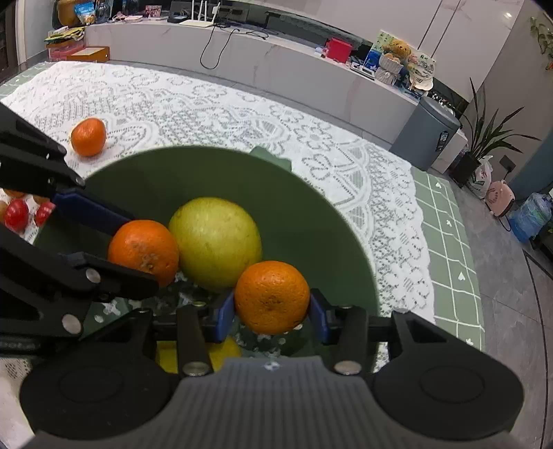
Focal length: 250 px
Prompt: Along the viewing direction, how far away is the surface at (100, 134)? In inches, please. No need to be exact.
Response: I'd estimate 9 in.

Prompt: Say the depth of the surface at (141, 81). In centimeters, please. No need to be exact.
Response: 37 cm from the camera.

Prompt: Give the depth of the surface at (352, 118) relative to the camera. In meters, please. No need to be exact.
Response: Close to 1.35 m.

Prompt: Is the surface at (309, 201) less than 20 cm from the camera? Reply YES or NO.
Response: YES

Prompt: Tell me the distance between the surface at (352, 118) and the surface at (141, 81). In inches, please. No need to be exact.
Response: Looks like 49 in.

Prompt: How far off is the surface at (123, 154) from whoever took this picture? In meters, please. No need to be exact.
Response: Approximately 0.26 m.

